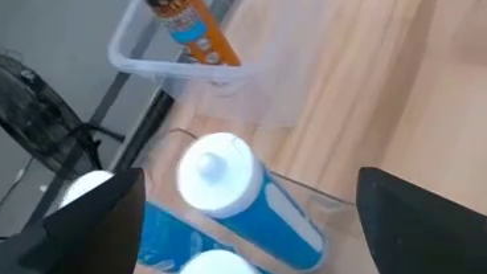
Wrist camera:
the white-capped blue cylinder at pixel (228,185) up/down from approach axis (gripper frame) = Down 62 millimetres.
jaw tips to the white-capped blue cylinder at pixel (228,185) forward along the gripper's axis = 112 millimetres.
